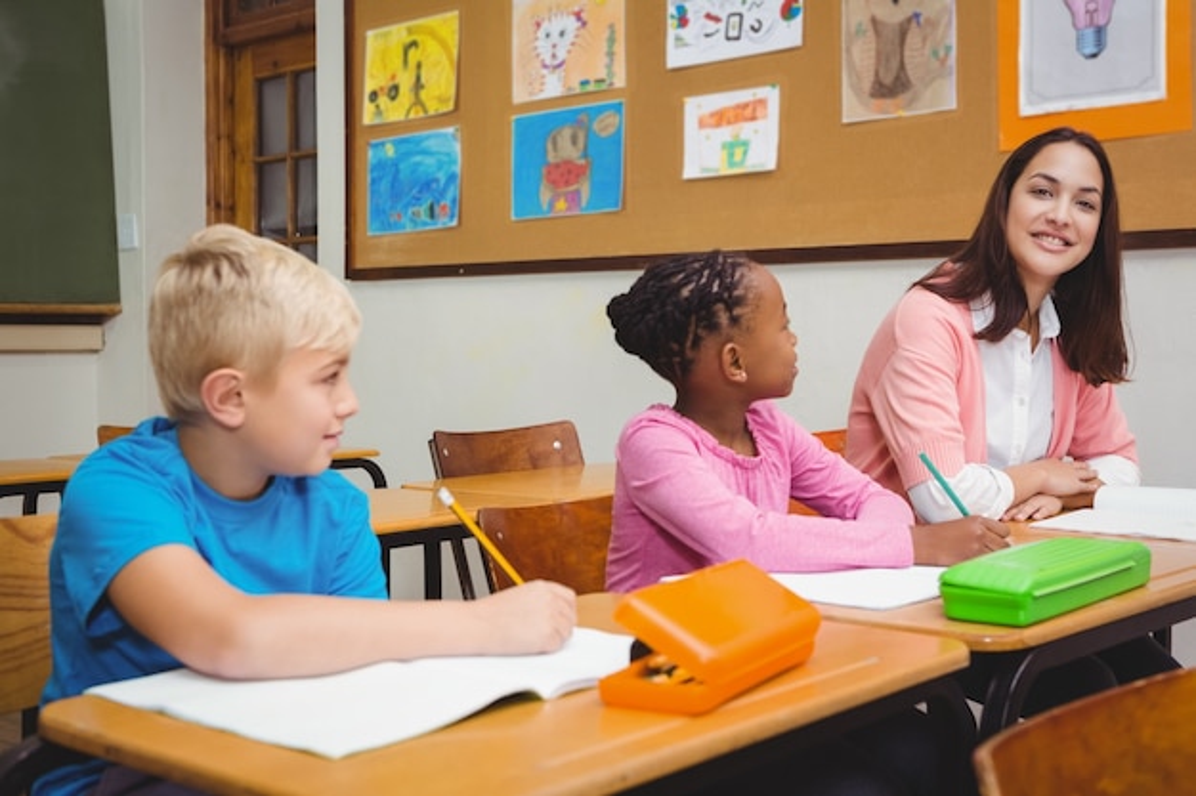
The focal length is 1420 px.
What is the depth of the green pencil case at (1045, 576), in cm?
139.8
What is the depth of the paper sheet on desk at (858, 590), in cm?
153.8
